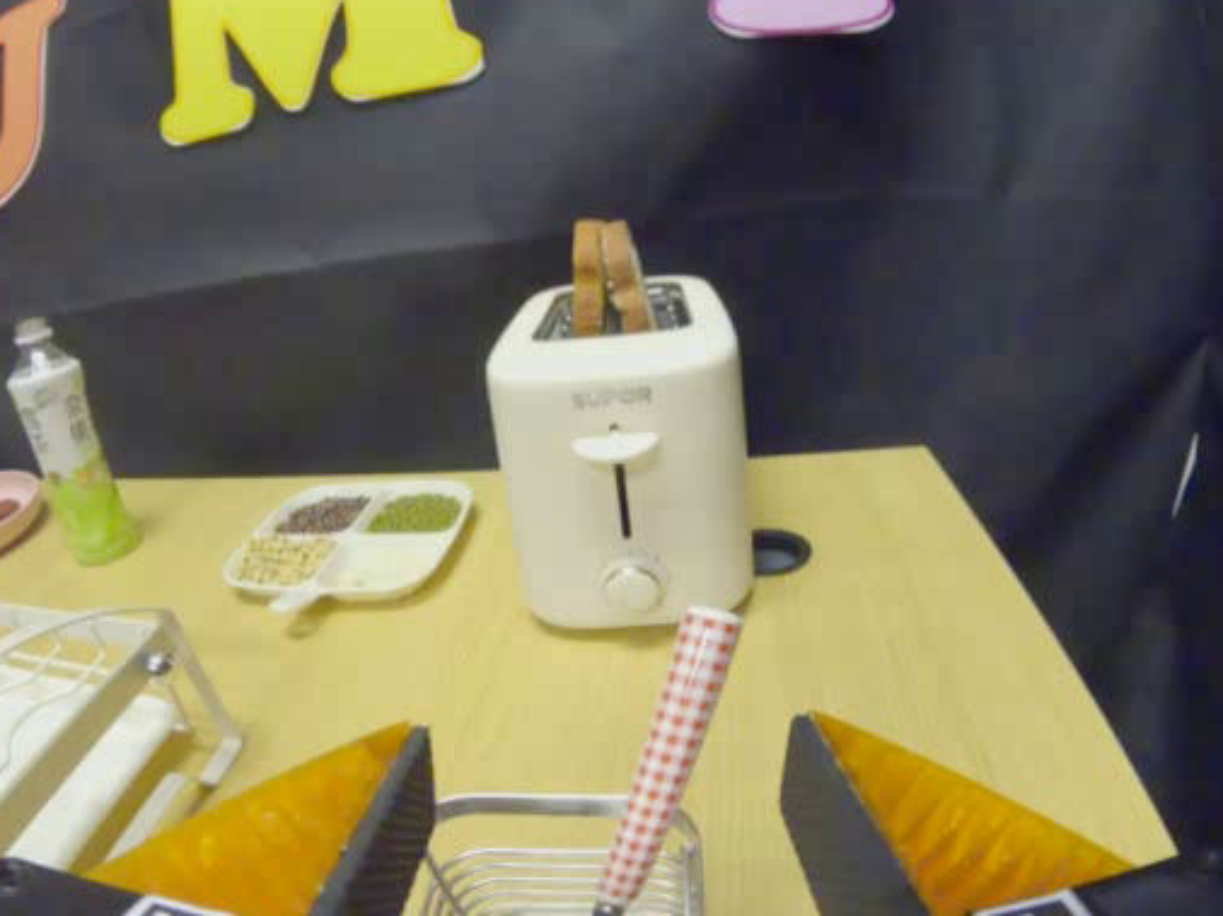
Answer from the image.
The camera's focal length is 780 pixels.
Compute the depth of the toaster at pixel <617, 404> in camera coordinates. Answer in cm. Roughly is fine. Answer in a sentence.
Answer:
Seen from the camera, the toaster at pixel <617, 404> lies at a depth of 34 centimetres.
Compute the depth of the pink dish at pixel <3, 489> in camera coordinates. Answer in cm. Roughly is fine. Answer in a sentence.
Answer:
Seen from the camera, the pink dish at pixel <3, 489> lies at a depth of 66 centimetres.
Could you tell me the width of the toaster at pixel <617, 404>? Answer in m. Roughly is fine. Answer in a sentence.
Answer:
From the image, the width of the toaster at pixel <617, 404> is estimated at 0.11 metres.
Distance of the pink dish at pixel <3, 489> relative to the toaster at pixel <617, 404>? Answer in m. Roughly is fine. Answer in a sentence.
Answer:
The straight-line distance between the toaster at pixel <617, 404> and the pink dish at pixel <3, 489> is 0.75 metres.
